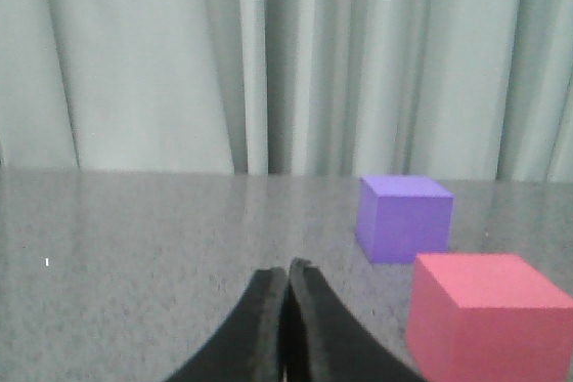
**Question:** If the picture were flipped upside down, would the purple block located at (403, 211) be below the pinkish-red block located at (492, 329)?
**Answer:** yes

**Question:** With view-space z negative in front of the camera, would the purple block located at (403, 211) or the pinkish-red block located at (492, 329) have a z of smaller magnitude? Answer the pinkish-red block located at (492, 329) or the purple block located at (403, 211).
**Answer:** the pinkish-red block

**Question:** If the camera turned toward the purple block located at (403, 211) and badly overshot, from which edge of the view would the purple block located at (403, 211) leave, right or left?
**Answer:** left

